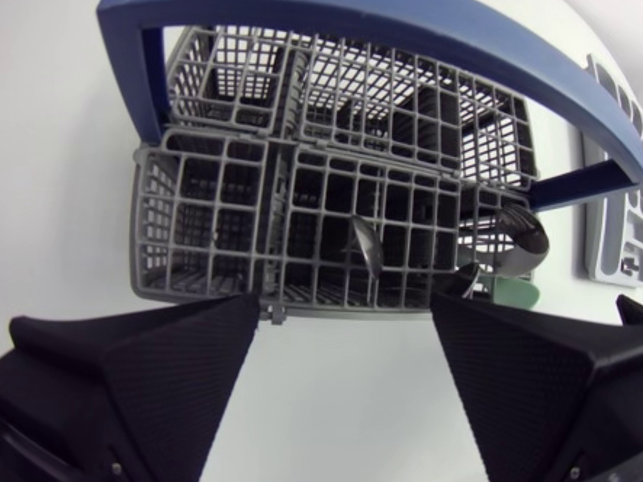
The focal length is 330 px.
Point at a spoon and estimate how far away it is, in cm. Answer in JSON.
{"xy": [366, 243], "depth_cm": 13.9}
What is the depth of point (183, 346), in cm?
6.2
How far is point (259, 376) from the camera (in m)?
0.237
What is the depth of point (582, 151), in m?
0.411
